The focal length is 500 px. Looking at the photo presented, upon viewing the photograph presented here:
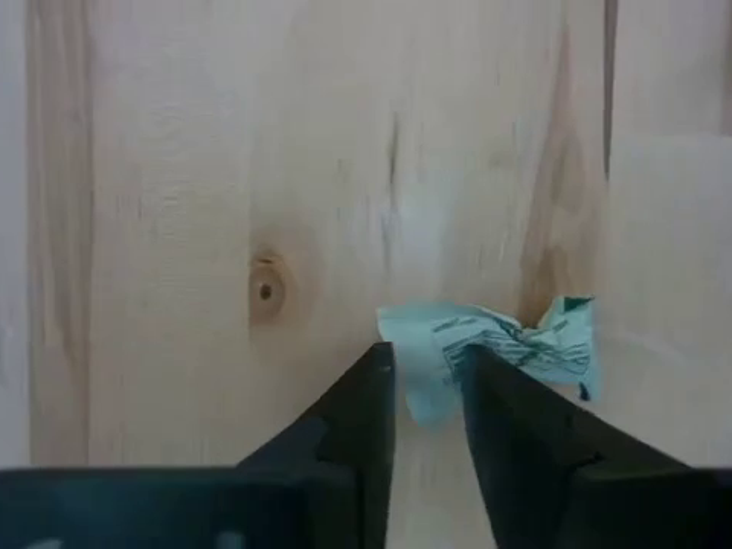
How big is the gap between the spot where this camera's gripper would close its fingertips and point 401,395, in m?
0.012

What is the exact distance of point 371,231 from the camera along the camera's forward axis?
0.113m

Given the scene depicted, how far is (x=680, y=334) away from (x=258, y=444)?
0.112 metres

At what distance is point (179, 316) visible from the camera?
10.7cm

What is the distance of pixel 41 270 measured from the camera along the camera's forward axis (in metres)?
0.103

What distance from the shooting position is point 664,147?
0.124m

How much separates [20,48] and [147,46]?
0.024 meters

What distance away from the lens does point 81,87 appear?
10.2 cm

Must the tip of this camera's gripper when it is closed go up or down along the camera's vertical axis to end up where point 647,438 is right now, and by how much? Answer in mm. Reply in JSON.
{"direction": "down", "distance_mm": 24}

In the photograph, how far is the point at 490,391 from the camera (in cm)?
8.2

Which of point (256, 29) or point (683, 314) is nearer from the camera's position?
point (256, 29)

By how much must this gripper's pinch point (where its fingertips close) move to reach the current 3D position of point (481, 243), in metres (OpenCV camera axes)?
(0.013, -0.028, 0.009)

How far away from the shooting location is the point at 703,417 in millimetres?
130

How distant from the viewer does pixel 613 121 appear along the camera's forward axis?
12.2 cm

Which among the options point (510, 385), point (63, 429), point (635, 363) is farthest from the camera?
point (635, 363)

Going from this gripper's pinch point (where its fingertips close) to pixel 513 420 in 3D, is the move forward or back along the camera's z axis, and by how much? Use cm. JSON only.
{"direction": "back", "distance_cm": 3.8}

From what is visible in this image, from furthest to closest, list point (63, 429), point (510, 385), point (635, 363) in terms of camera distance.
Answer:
point (635, 363), point (63, 429), point (510, 385)

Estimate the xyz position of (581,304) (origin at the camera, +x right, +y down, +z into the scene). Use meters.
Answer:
(0.053, 0.007, 0.120)

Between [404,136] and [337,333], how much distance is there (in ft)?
0.156

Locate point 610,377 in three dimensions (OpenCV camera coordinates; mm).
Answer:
(64, 27, 125)

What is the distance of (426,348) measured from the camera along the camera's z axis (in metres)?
0.115

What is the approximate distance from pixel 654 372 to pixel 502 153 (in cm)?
7.1

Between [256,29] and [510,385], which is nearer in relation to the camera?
[510,385]

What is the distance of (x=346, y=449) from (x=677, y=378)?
10.9 cm

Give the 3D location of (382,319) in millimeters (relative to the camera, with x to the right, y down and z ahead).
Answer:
(4, 10, 115)

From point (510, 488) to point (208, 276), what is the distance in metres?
0.073

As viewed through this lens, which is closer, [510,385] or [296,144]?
[510,385]
